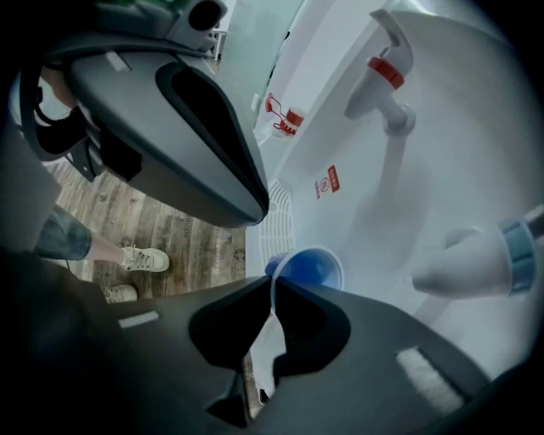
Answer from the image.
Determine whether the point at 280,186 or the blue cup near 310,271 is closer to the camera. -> blue cup near 310,271
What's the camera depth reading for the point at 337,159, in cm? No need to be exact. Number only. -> 14
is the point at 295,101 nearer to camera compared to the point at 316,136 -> No
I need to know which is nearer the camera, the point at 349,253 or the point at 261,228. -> point at 349,253
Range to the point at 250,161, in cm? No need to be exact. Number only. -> 6
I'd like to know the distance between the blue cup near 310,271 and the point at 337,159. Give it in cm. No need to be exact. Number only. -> 13
